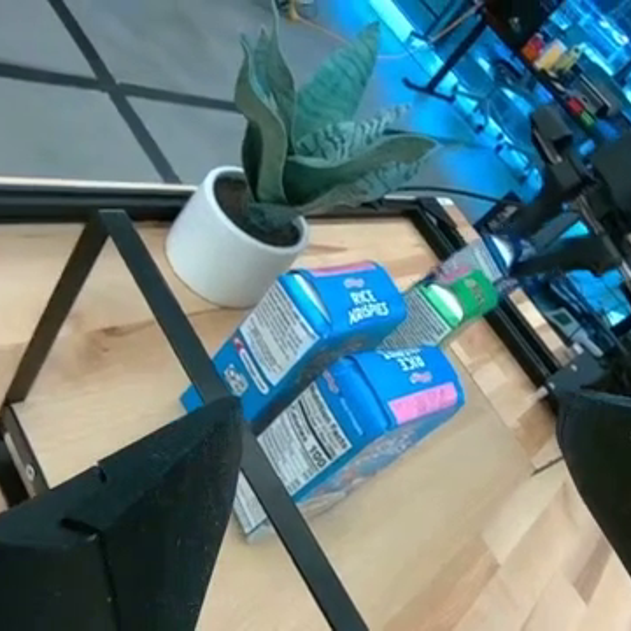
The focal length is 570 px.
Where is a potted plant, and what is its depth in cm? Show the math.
Position in the image: (312, 137)
Edges: (169, 234), (373, 70)
Apparent span = sqrt((373 - 169)**2 + (234 - 70)**2) = 262 px
Real span ~ 21.1 cm
Depth = focal length * real span / apparent span = 570 * 21.1 / 262 = 45.9 cm
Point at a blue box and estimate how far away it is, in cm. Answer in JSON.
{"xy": [328, 312], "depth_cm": 26.7}
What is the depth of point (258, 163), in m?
0.412
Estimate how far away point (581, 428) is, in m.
0.098
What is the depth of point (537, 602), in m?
0.497
